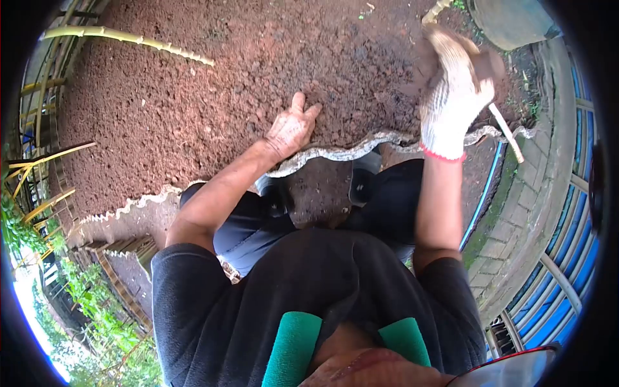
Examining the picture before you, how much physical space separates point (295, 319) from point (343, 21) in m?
0.569

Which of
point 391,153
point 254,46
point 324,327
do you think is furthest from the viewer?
point 391,153

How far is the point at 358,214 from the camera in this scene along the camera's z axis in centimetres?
44.8

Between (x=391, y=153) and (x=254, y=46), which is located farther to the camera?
(x=391, y=153)

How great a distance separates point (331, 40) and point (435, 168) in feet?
1.284

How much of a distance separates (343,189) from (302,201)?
174mm

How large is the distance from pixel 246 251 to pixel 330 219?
0.442 meters

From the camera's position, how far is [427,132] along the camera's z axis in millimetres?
180

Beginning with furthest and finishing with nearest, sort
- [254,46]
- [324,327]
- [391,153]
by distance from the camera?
1. [391,153]
2. [254,46]
3. [324,327]

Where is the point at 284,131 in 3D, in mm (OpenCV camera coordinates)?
(-33, -106, 349)

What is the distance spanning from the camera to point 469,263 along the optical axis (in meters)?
0.701

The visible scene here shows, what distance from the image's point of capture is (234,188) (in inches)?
12.17

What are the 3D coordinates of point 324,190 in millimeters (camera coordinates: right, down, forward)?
(85, 3, 775)

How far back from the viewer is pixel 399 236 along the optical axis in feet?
1.121

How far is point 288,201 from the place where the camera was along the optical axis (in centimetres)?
78.5

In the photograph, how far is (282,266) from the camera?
21.9 cm

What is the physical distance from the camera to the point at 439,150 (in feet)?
0.561

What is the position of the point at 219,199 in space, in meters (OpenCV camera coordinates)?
(-0.133, 0.016, 0.297)

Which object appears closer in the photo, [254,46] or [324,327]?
[324,327]

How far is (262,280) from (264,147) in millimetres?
232

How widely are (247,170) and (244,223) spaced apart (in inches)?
5.96

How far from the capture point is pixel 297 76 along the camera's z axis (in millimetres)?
380

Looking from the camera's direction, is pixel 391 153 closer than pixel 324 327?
No
